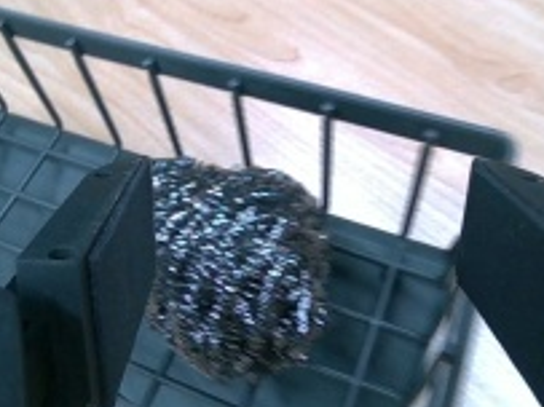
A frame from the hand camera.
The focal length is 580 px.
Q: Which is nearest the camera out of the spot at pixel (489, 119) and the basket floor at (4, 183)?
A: basket floor at (4, 183)
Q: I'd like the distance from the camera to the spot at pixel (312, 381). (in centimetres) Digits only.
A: 18.3
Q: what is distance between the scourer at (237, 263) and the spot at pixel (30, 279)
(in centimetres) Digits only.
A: 6.8
